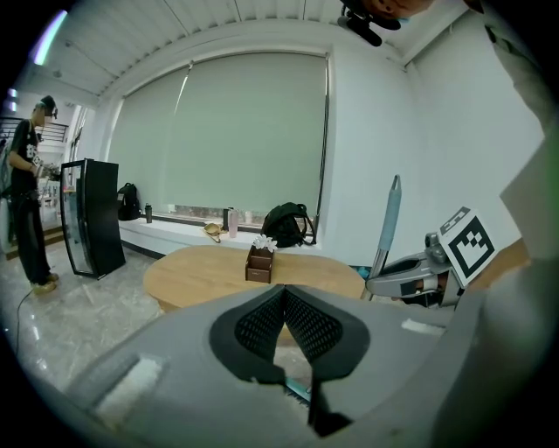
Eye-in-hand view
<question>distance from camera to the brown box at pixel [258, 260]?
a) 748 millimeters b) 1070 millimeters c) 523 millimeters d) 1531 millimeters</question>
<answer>c)</answer>
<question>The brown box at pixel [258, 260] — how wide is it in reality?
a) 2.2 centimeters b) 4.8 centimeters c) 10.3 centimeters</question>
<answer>c)</answer>
